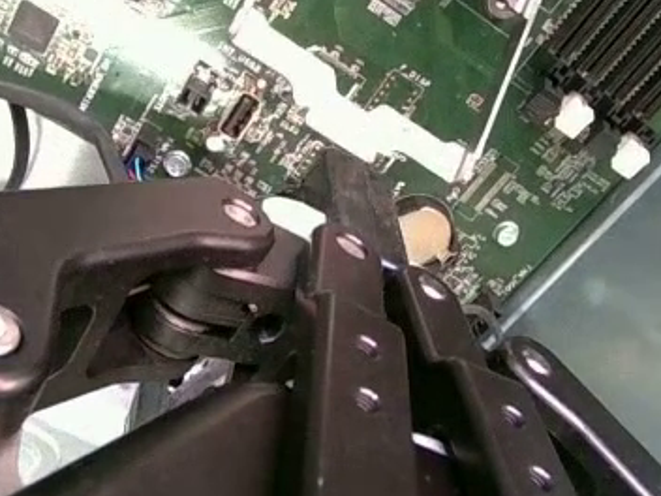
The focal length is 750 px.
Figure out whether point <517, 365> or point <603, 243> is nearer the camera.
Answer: Point <517, 365>.
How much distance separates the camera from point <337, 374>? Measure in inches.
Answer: 3.3 inches.
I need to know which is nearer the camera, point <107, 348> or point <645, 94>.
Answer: Point <107, 348>.
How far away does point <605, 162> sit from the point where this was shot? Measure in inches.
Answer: 8.7 inches.
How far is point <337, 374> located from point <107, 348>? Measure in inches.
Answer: 1.5 inches.
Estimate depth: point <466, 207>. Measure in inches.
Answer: 8.9 inches.
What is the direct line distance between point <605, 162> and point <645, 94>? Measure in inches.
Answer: 0.9 inches.
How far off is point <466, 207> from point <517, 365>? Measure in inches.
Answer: 4.4 inches.
